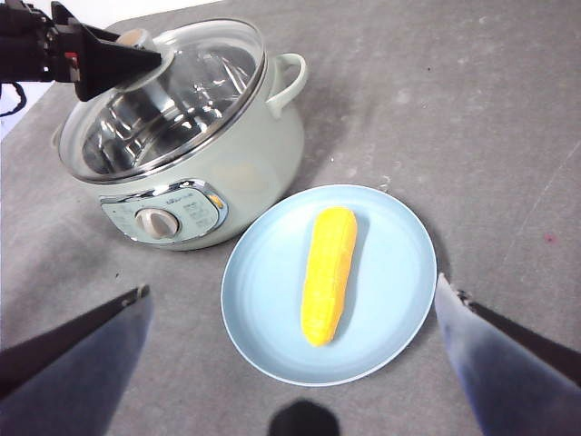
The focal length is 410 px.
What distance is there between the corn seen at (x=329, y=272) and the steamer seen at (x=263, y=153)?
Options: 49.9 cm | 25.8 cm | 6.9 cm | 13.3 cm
13.3 cm
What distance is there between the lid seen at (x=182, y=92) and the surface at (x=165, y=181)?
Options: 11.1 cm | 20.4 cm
20.4 cm
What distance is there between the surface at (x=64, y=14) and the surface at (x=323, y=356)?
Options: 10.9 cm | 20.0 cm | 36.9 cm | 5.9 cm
36.9 cm
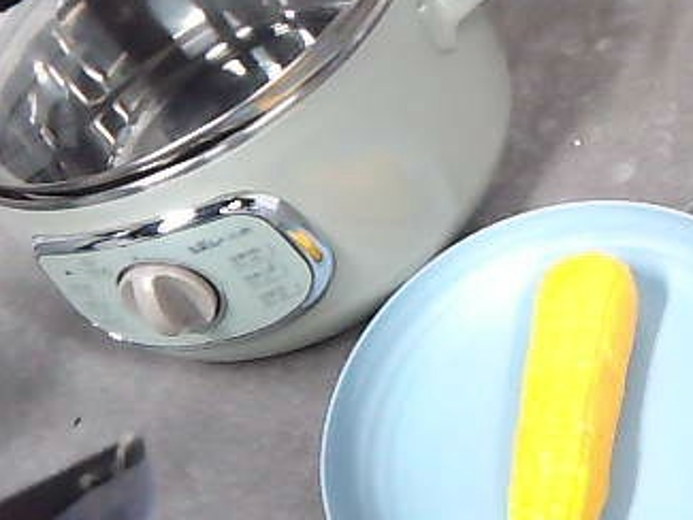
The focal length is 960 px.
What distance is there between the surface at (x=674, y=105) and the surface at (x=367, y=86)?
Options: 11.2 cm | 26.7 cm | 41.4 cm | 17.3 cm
17.3 cm
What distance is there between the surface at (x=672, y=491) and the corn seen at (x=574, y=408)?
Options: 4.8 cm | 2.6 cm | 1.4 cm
4.8 cm
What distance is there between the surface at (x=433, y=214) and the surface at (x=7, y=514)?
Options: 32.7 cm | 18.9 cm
32.7 cm
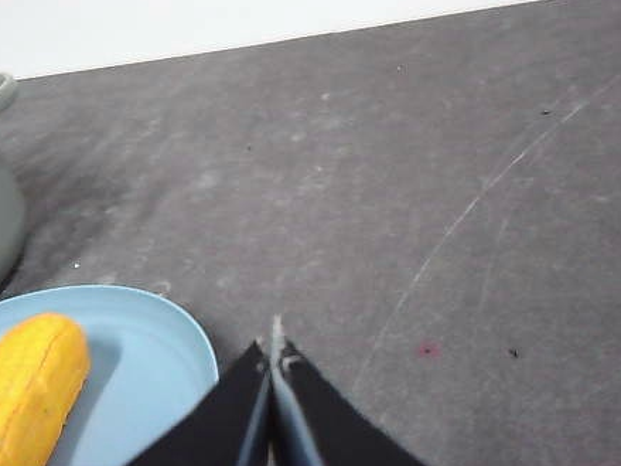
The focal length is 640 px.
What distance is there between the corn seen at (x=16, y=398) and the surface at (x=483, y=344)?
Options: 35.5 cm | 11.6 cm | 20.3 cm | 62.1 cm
20.3 cm
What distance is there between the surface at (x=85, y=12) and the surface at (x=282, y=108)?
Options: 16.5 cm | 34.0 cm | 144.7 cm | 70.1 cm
34.0 cm
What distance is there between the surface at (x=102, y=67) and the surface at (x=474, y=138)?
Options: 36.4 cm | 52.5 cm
52.5 cm
